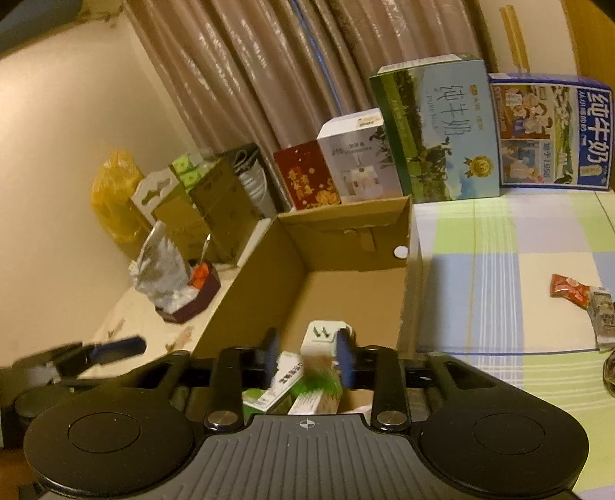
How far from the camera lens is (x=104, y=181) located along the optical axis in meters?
1.185

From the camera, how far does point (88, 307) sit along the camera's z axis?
1.247 m

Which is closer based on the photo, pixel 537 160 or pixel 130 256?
pixel 537 160

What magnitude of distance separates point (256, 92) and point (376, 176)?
1.201 metres

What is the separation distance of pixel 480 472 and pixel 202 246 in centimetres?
126.9

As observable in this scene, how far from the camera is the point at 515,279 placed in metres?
0.336

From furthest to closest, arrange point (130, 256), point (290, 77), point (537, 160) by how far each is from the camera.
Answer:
point (130, 256), point (290, 77), point (537, 160)

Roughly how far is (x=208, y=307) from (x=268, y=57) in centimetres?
126.3

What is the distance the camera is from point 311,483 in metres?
0.040

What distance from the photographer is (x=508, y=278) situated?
13.53 inches

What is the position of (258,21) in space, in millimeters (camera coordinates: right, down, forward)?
(-252, -1248, 1058)

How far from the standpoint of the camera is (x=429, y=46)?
929 mm

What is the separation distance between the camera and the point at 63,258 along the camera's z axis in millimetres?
1110

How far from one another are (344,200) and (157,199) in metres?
1.136

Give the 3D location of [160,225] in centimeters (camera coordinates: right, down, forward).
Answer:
(-58.9, -16.1, 103.8)

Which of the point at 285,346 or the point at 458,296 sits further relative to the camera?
the point at 285,346

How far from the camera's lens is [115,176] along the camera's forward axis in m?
1.210

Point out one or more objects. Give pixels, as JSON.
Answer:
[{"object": "red snack packet", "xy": [572, 290]}]
